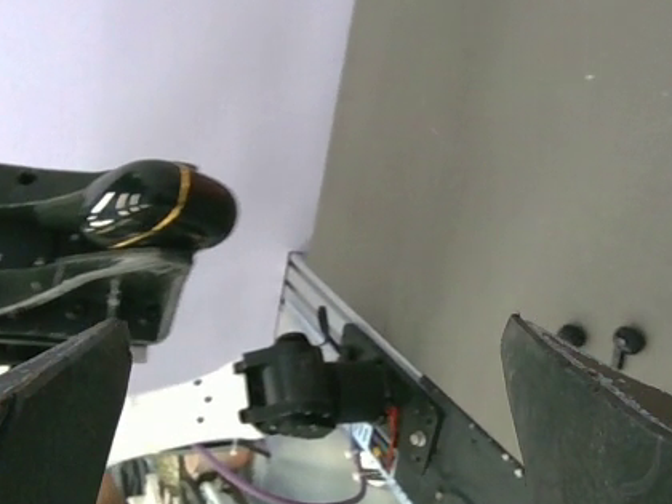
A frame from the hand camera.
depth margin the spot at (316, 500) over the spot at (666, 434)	700 mm
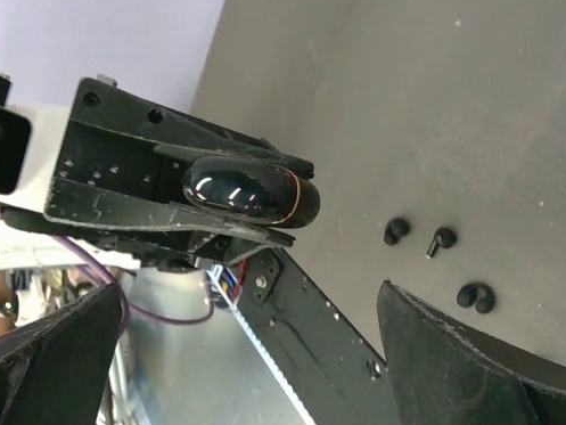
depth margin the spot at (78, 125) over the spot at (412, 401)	101 mm
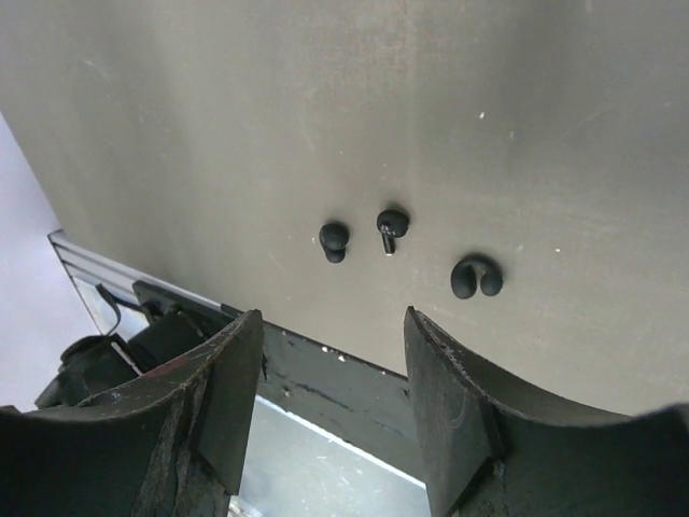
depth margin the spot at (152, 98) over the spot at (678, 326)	123 mm
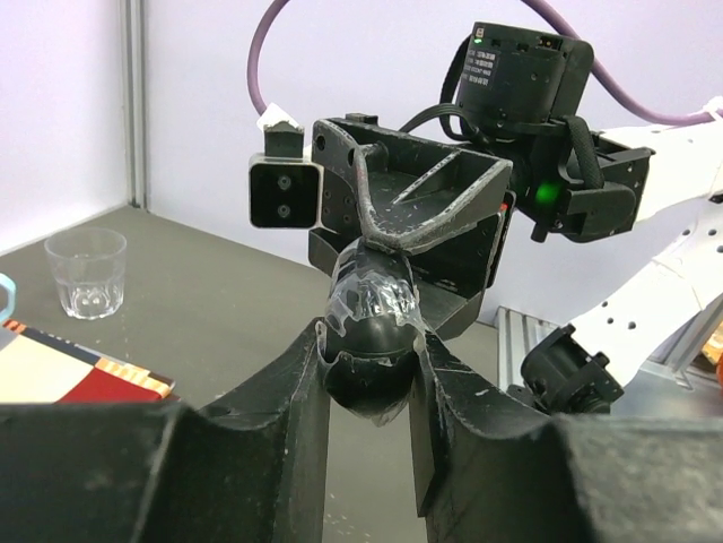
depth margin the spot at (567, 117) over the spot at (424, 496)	163 mm
